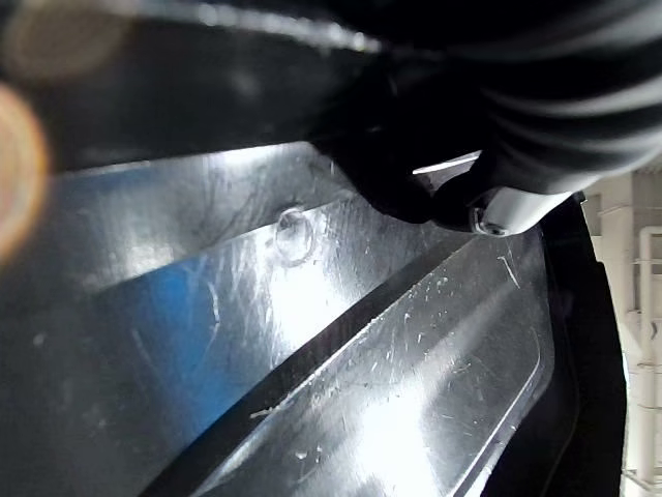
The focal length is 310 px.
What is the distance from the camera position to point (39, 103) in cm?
4.8

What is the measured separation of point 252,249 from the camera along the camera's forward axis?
75 millimetres

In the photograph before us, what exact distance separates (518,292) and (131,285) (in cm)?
17.7

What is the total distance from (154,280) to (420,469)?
0.100 metres

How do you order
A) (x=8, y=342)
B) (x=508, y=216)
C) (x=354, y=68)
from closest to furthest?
(x=8, y=342) < (x=354, y=68) < (x=508, y=216)

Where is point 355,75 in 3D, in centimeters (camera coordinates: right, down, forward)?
(0.3, -4.1, 7.0)

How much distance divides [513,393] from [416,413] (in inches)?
2.84

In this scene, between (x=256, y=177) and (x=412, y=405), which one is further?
(x=412, y=405)

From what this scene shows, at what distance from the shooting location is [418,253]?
0.387 feet

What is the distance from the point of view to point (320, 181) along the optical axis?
3.53 inches

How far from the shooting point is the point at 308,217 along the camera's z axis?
8.7 cm

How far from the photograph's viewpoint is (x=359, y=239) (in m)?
0.098

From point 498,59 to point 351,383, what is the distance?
3.34 inches

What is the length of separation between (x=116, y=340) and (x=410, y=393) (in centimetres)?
8.6

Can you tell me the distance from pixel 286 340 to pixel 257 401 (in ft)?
0.049

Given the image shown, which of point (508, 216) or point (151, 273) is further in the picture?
point (508, 216)

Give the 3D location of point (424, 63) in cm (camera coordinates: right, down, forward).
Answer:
(2.0, -4.5, 7.3)

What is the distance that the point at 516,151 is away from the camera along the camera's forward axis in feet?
0.237

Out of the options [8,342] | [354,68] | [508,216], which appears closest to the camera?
[8,342]

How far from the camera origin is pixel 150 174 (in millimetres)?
64

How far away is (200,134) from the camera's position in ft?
0.218

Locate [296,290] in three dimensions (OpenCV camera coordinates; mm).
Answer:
(-12, 9, 82)

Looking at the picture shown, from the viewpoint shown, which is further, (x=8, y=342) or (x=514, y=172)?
(x=514, y=172)
